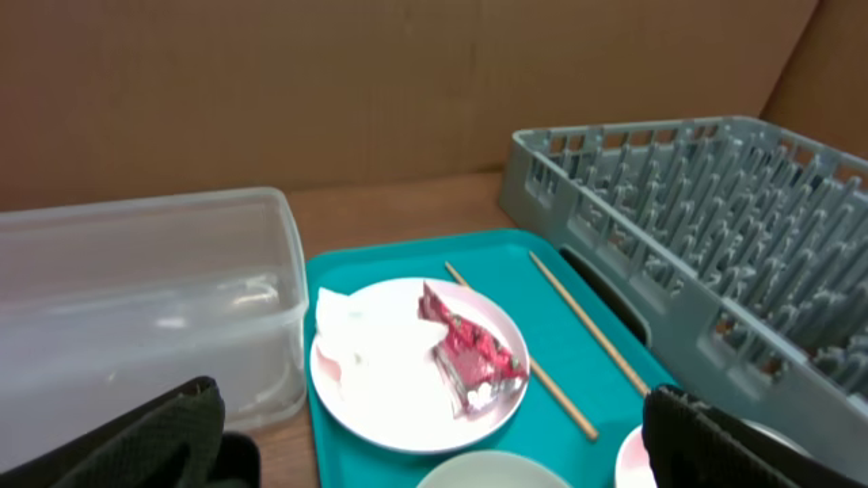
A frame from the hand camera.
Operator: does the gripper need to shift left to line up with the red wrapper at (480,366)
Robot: No.
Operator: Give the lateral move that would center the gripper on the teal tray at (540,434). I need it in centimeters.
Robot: 8.2 cm to the right or so.
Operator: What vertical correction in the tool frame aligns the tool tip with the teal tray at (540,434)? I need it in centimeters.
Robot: The up/down offset of the teal tray at (540,434) from the tool axis, in the end effector's frame, is 21.4 cm down.
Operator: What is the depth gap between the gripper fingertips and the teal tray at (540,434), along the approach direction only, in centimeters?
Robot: It's 17.5 cm.
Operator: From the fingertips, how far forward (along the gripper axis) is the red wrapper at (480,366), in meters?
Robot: 0.200 m in the pointing direction.
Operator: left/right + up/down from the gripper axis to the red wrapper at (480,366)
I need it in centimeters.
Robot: The gripper should go 3.5 cm to the right and 16.7 cm down.
